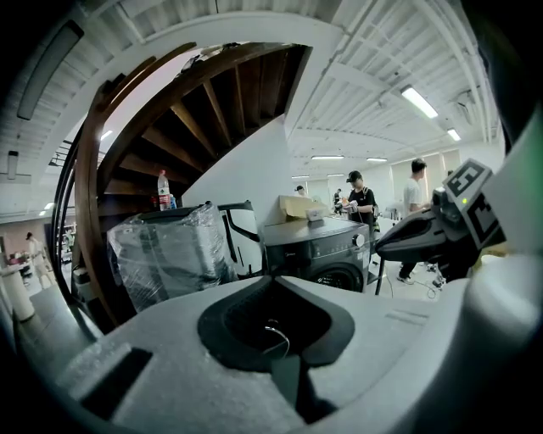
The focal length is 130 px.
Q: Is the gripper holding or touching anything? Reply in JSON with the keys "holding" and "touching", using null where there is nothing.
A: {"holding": null, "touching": null}
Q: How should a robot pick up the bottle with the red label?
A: Grip it gently around the middle, keeping it upright.
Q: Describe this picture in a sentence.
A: A fisheye view of a bright white indoor workspace shows a dark wooden staircase, a plastic-wrapped item, a front-loading machine that looks like a washer, and a few people standing in the background.
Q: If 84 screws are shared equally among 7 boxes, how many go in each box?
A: Each box gets 12 screws.
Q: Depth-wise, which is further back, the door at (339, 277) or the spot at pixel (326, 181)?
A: the spot at pixel (326, 181)
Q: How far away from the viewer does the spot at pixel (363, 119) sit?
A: around 203 centimeters
